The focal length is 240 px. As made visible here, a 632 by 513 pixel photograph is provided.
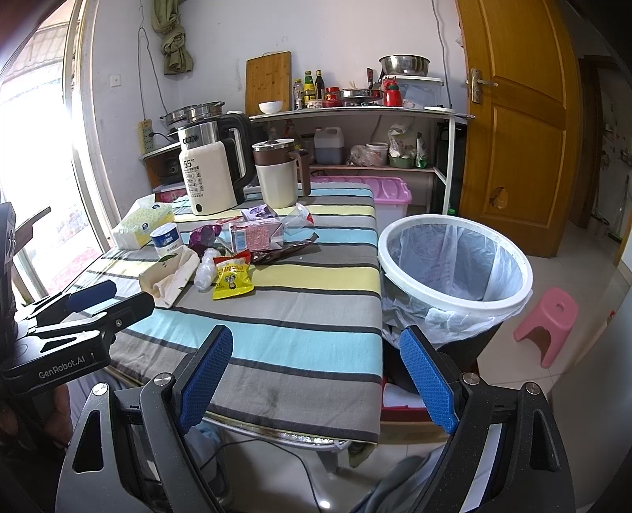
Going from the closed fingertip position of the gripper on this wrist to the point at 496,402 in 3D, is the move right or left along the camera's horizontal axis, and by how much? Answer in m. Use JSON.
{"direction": "right", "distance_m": 0.063}

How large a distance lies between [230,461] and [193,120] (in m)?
1.587

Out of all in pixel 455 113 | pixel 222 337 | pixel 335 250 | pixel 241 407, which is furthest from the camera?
pixel 455 113

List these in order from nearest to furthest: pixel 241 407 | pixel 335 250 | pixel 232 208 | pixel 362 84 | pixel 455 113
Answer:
pixel 241 407 < pixel 335 250 < pixel 232 208 < pixel 455 113 < pixel 362 84

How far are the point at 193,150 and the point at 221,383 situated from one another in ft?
1.537

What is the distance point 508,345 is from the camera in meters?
0.654

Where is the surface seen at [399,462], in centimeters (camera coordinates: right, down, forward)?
(21.7, 50.4, 43.7)

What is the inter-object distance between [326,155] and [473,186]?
81.8cm

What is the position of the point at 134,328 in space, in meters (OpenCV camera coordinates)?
(-0.223, 0.079, 0.233)

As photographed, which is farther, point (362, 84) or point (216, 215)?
point (362, 84)

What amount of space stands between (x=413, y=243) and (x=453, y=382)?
0.371 meters

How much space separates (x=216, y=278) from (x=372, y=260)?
0.680ft

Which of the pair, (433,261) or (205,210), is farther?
(205,210)

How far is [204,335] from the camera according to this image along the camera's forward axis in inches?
8.87

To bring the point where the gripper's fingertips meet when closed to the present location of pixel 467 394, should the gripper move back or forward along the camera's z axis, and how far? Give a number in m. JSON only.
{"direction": "back", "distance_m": 0.067}

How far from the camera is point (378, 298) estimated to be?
0.257 m

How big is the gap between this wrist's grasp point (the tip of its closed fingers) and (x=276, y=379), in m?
0.084

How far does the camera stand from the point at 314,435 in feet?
0.462

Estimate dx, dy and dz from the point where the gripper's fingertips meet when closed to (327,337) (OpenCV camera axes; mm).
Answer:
(11, 30, 87)

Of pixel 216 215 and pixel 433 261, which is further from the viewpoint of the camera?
pixel 216 215

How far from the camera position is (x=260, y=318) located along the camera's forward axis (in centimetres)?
24.2

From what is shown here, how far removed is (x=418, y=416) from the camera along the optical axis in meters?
0.365

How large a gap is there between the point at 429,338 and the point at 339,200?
343 mm

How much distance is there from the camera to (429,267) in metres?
0.419

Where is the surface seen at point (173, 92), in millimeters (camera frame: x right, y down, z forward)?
(-1043, -1289, 1234)

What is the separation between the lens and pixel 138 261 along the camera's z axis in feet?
1.223

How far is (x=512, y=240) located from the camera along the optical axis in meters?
1.046
